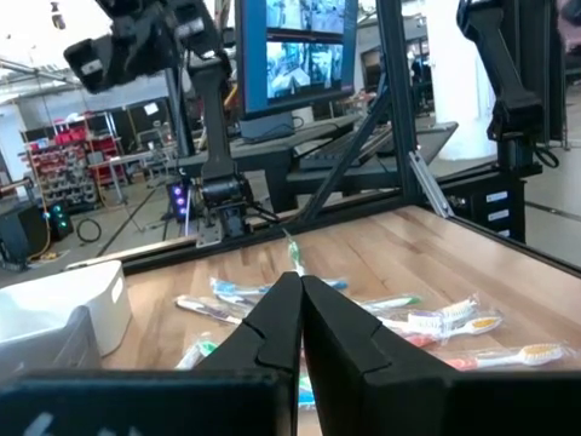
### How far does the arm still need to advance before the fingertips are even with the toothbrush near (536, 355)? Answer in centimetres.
16.3 centimetres.

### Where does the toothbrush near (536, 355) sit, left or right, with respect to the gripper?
Right.

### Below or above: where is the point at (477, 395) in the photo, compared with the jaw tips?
Below.

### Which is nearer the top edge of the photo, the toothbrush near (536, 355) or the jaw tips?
The jaw tips.

